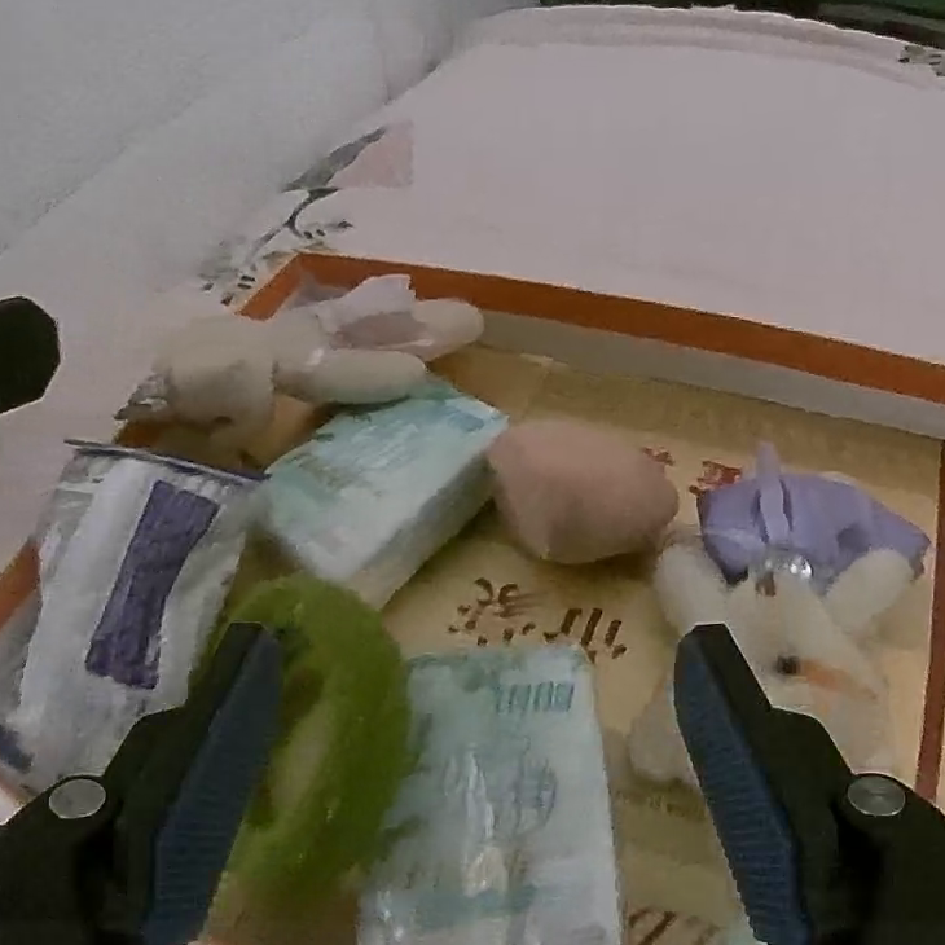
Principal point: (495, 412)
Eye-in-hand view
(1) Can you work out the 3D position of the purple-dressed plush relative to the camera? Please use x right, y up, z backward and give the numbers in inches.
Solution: (2.6, -1.3, -6.6)
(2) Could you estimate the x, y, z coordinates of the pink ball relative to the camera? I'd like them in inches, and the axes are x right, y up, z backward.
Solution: (1.0, -0.8, -8.2)
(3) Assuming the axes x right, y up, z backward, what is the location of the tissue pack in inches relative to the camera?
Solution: (0.1, -3.2, -6.0)
